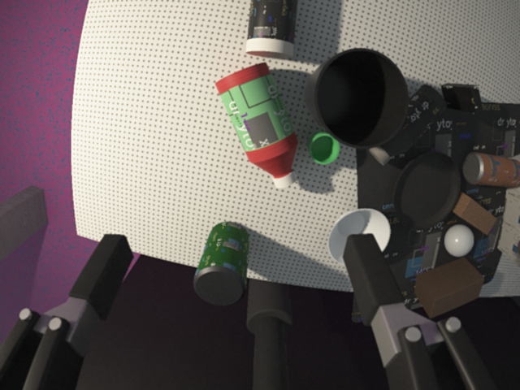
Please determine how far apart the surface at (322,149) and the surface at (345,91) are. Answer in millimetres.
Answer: 87 mm
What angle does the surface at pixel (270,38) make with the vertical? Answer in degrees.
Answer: 88 degrees
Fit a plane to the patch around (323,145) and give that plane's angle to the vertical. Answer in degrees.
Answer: 90 degrees
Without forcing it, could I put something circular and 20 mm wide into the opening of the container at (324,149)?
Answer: Yes
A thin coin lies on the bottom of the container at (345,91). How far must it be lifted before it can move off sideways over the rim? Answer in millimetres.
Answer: 105 mm
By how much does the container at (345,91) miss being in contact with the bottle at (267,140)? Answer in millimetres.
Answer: 26 mm
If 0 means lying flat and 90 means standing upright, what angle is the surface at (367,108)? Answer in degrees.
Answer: 83 degrees
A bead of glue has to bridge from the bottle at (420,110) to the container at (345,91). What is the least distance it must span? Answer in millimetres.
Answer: 28 mm
